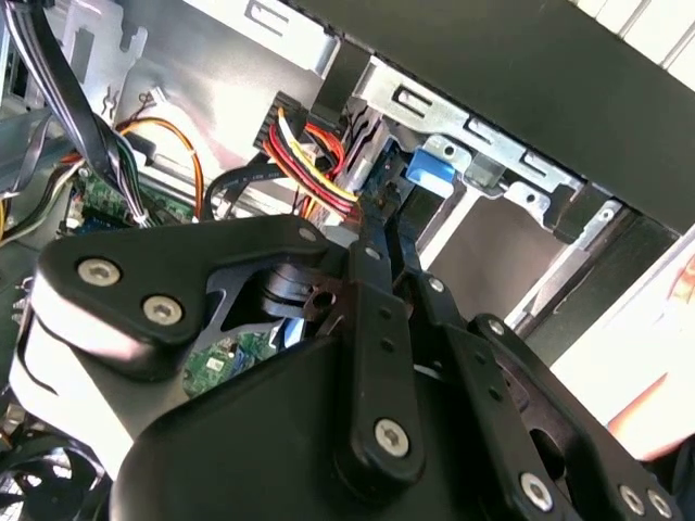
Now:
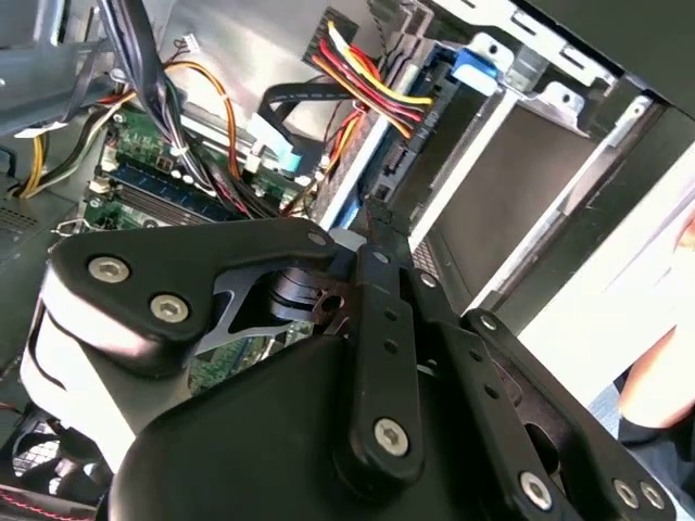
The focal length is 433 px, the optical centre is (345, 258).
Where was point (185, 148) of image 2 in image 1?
[143, 216]
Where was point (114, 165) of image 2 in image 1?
[79, 222]
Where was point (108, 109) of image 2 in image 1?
[70, 165]
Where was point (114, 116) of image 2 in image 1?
[79, 171]
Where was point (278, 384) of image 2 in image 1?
on the gripper
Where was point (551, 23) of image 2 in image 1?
[506, 132]
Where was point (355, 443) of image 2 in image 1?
on the gripper
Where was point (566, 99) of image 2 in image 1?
[530, 198]
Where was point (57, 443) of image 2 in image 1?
[20, 505]
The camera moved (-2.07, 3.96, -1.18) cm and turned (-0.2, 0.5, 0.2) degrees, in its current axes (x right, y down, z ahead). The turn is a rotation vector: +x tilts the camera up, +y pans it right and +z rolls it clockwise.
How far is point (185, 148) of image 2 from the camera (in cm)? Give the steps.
Same point in image 1: (143, 216)
Lens distortion: small
With the camera's turn undone = (143, 216) rotated by (0.2, -0.5, -0.2) degrees = (138, 215)
Disparity in y = 215 - 148 = 67 px
Pixels from centre = 215 - 258 = -43 px
Depth = (focal length * move down - pixels from centre * move ahead) / disparity = (433 * 3.96 - (-43) * (-1.18)) / 67 = (1714.68 - 50.74) / 67 = 1663.94 / 67 = 24.8 cm
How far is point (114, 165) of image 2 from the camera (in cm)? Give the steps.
Same point in image 1: (79, 222)
Lens distortion: small
With the camera's turn undone = (79, 222) rotated by (0.2, -0.5, -0.2) degrees = (74, 221)
Disparity in y = 221 - 165 = 56 px
Pixels from centre = 221 - 258 = -37 px
Depth = (focal length * move down - pixels from centre * move ahead) / disparity = (433 * 3.96 - (-37) * (-1.18)) / 56 = (1714.68 - 43.66) / 56 = 1671.02 / 56 = 29.8 cm
